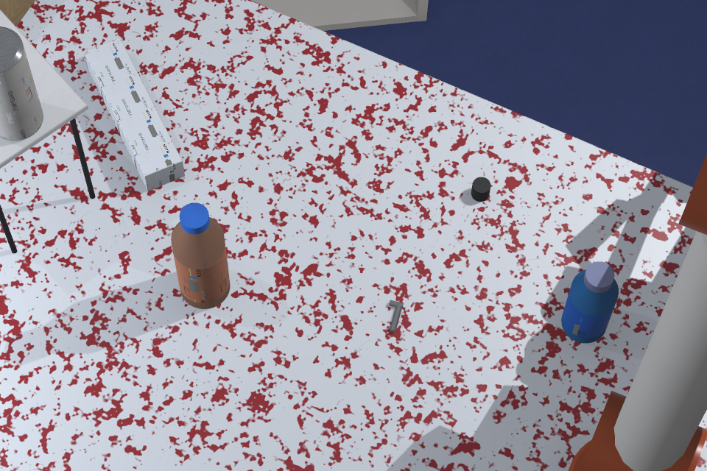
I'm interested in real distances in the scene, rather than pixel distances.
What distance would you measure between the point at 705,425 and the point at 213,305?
545 millimetres

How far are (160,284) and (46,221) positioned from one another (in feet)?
0.503

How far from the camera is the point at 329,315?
72.06 inches

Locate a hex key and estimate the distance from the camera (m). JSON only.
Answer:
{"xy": [395, 315], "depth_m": 1.824}

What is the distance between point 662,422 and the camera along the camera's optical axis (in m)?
1.488

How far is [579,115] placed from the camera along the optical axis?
2889mm

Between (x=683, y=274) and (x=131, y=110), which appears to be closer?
(x=683, y=274)

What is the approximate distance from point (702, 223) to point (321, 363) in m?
0.674

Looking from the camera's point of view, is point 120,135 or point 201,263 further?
point 120,135

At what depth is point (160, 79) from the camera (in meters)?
1.967

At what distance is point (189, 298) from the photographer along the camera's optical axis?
71.52 inches

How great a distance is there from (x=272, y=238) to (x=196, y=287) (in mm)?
130

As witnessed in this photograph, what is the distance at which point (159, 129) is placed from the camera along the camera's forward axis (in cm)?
189.4

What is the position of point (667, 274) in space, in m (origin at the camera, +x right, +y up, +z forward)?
(0.350, -0.044, 1.858)

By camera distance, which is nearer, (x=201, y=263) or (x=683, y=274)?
(x=683, y=274)

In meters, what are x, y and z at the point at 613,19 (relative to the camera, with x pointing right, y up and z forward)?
(0.465, 0.386, 2.982)

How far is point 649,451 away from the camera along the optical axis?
1.540 m

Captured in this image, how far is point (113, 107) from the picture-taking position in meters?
1.906

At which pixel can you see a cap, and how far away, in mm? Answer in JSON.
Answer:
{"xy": [480, 189], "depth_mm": 1880}
